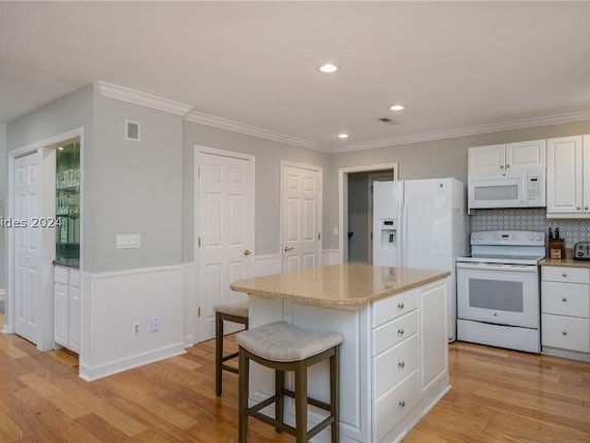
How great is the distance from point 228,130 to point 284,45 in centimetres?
209

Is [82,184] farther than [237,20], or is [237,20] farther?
[82,184]

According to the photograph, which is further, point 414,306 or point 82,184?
point 82,184

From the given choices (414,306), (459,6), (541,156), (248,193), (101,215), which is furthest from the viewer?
(248,193)

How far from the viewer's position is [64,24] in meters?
2.22

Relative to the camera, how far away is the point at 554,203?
3.80m

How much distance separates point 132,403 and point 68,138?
229cm

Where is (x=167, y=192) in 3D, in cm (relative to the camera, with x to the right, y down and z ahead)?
(-119, -27, 369)

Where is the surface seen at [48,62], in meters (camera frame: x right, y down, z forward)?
(-1.73, -1.11, 2.79)

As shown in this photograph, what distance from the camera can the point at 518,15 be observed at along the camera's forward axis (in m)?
2.05

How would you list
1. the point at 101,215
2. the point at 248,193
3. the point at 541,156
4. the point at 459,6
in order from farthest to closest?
the point at 248,193 → the point at 541,156 → the point at 101,215 → the point at 459,6

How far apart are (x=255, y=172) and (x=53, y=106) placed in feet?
6.90

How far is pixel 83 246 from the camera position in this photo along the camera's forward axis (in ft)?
10.7

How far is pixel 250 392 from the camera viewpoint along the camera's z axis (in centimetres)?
256

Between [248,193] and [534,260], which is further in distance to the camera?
[248,193]

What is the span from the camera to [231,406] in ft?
8.83

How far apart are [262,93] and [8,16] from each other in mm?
1768

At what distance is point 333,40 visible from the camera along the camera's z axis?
2358mm

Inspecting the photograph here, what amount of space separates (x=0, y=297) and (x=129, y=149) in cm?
502

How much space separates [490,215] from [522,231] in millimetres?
375

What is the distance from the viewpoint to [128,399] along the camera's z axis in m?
2.79

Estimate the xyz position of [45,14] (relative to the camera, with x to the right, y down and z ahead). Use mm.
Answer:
(-1333, -1108, 2123)

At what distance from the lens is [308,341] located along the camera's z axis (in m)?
1.93
